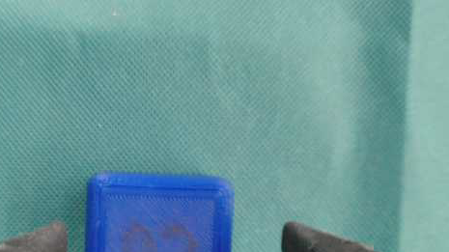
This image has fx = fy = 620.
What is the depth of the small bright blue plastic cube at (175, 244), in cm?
16.5
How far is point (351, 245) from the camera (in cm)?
14.1
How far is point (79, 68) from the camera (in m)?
0.201
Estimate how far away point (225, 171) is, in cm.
20.4
